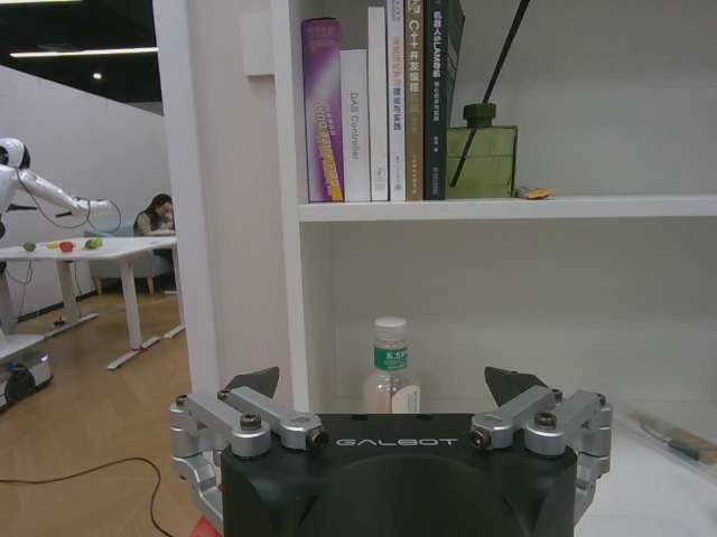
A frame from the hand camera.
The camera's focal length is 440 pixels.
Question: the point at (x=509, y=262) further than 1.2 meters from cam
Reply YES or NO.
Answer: NO

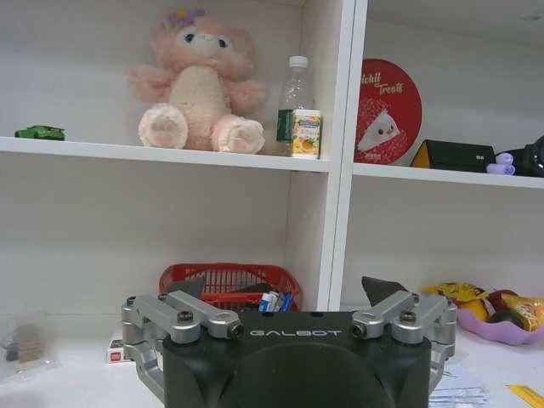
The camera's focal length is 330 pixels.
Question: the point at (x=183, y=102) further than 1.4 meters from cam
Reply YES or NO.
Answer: NO

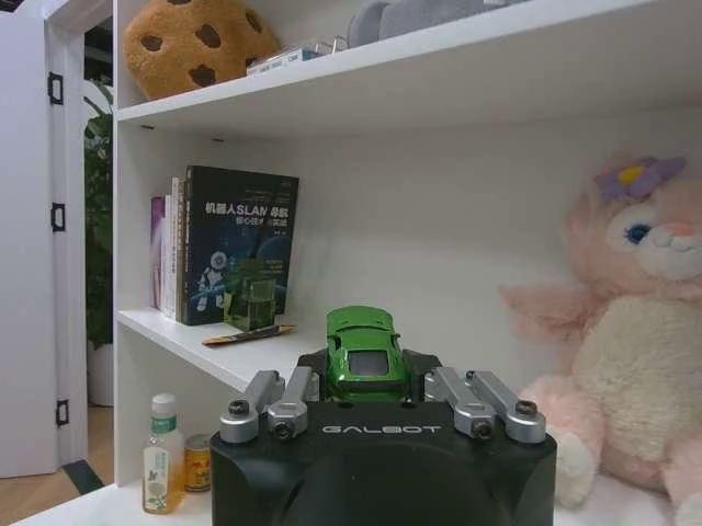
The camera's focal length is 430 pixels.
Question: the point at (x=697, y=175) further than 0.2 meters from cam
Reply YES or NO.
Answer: YES

